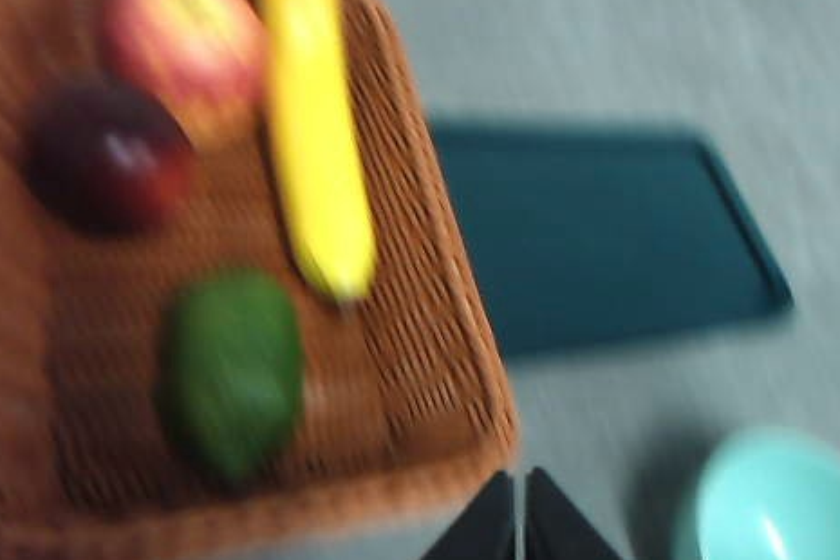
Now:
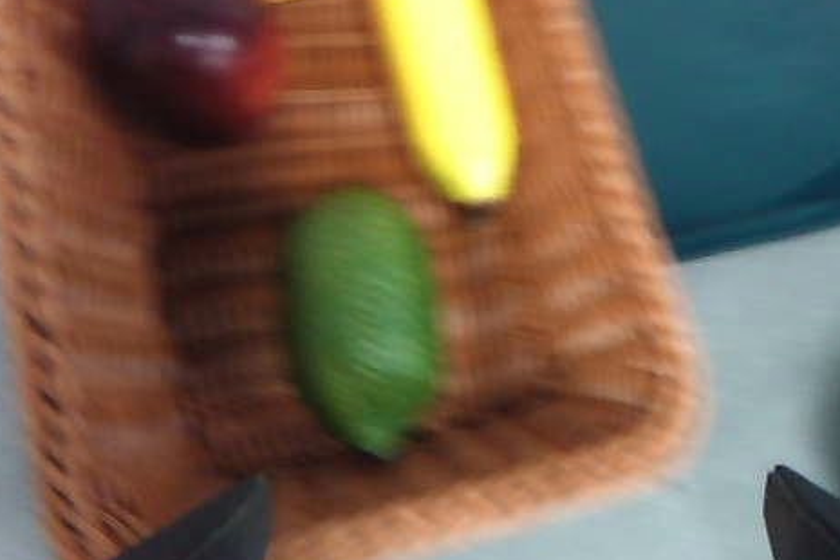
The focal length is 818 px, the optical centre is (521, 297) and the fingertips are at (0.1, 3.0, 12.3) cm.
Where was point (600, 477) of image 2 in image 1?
[425, 491]
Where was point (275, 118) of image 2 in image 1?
[180, 221]
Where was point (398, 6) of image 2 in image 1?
[290, 138]
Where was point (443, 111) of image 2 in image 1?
[321, 217]
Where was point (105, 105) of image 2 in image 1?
[29, 200]
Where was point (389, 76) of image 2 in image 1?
[279, 201]
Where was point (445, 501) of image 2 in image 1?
[292, 504]
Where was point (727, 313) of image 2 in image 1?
[560, 410]
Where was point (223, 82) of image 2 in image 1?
[138, 181]
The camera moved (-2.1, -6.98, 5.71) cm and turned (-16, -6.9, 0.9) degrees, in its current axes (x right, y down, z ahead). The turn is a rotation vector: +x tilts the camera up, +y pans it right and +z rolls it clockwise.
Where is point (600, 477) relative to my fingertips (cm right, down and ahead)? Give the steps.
Match in image 1: (425, 491)
Lens distortion: small
Corrected for the turn = (425, 491) rotated by (16, 6.9, -0.9) degrees = (527, 259)
Disparity in y = 259 - 477 = -218 px
Pixels from centre = 259 - 297 = -38 px
Depth = (focal length · move down - pixels from centre · move ahead) / disparity = (818 · (-6.98) - (-38) · 5.71) / (-218) = (-5709.64 - (-216.98)) / (-218) = -5492.66 / (-218) = 25.2 cm
Right of the camera = (x - centre x) · depth / focal length = (600 - 521) · 25.2 / 818 = 2.4 cm
Down from the camera = (y - centre y) · depth / focal length = (477 - 297) · 25.2 / 818 = 5.5 cm
Offset = (right, down, depth) - fingertips = (2.4, 5.5, 25.2) - (0.1, 3.0, 12.3) = (2.3, 2.5, 12.9) cm
Between the fingers? no
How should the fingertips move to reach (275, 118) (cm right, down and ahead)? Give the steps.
Match in image 1: (180, 221)
Lens distortion: small
Corrected for the turn = (180, 221) rotated by (16, 6.9, -0.9) degrees = (270, -9)
Disparity in y = -9 - 118 = -127 px
Pixels from centre = -9 - 297 = -306 px
Depth = (focal length · move down - pixels from centre · move ahead) / disparity = (818 · (-6.98) - (-306) · 5.71) / (-127) = (-5709.64 - (-1747.26)) / (-127) = -3962.38 / (-127) = 31.2 cm
Right of the camera = (x - centre x) · depth / focal length = (275 - 521) · 31.2 / 818 = -9.4 cm
Down from the camera = (y - centre y) · depth / focal length = (118 - 297) · 31.2 / 818 = -6.8 cm
Offset = (right, down, depth) - fingertips = (-9.4, -6.8, 31.2) - (0.1, 3.0, 12.3) = (-9.5, -9.8, 18.9) cm
Between the fingers? no
